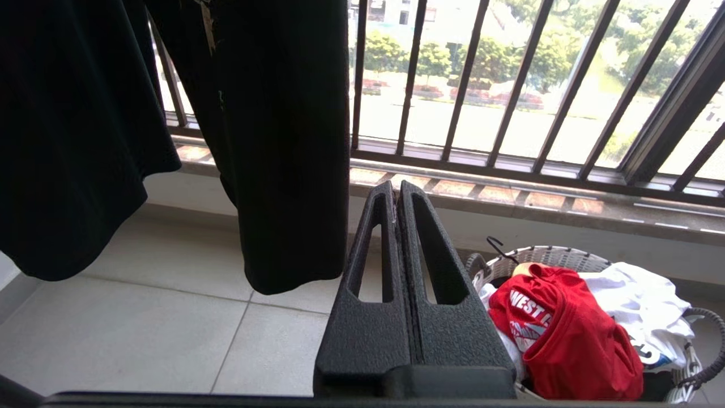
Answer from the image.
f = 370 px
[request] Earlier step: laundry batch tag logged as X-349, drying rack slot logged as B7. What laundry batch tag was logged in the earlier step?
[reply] The laundry batch tag was logged as X-349.
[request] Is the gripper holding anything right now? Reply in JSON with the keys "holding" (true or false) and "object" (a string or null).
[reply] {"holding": false, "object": null}
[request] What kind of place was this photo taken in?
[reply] A balcony with a tiled floor
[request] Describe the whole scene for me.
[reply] The gripper points out over a pale tiled floor beside a dark metal railing, with sunlit greenery and a paved area outside. Dark clothing hangs down on the left. On the right, a woven basket holds red and white clothes.
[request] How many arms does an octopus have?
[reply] An octopus has eight arms.
[request] what is distance of the basket located at (544, 251) to the camera
[reply] 0.783 m.
